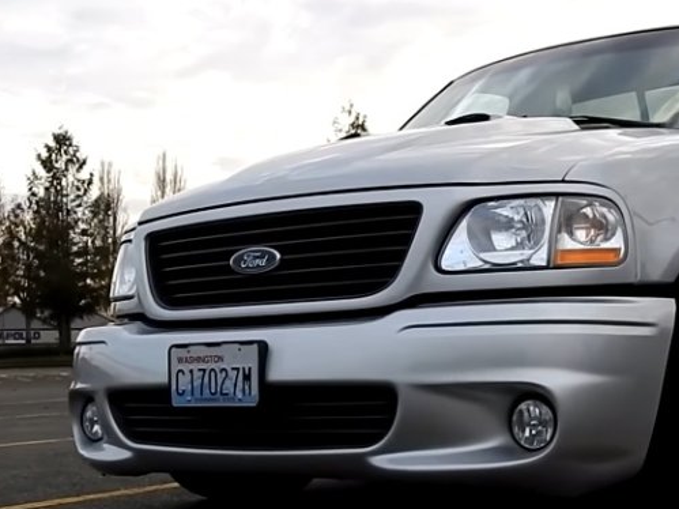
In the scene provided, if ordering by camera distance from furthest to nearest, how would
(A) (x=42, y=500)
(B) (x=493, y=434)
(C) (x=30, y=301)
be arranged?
1. (C) (x=30, y=301)
2. (A) (x=42, y=500)
3. (B) (x=493, y=434)

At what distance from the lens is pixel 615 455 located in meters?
2.93

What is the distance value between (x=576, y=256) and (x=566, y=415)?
1.34 feet

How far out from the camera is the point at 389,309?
121 inches

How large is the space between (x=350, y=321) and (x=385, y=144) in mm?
728

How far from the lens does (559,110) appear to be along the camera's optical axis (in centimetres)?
436

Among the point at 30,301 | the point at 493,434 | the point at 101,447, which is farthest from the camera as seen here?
the point at 30,301

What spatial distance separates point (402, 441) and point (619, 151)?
3.24 feet

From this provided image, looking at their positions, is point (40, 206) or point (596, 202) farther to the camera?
point (40, 206)

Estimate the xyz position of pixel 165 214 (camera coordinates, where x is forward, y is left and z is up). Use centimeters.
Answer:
(373, 53, 12)

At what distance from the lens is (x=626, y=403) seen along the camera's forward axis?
2923 millimetres

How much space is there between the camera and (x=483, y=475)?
292 centimetres

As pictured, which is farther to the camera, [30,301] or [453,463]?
[30,301]

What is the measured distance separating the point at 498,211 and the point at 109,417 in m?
1.36

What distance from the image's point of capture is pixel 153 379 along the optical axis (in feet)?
11.3

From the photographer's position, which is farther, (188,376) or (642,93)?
(642,93)

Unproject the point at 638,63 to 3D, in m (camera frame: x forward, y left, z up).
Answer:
(4.40, -1.10, 0.71)

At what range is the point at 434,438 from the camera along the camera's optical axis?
296 centimetres

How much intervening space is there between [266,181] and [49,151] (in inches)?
1722

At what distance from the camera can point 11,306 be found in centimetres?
4554

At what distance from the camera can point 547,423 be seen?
2892 millimetres

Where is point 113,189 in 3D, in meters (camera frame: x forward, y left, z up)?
(55.33, 10.20, 2.92)

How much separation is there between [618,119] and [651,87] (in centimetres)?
24
